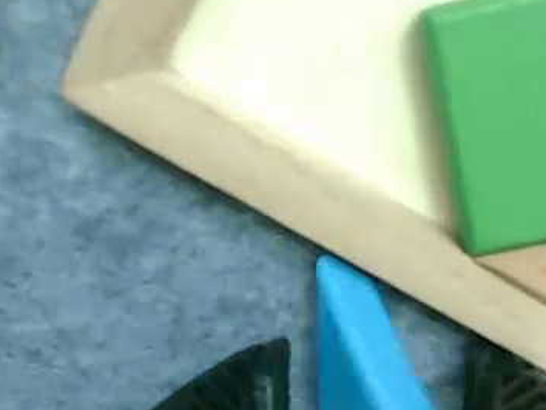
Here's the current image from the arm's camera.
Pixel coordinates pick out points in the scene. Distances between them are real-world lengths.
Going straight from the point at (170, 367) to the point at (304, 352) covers 1 inch.
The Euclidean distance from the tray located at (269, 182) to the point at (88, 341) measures 2 inches.
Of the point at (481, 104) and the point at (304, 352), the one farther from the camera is the point at (304, 352).
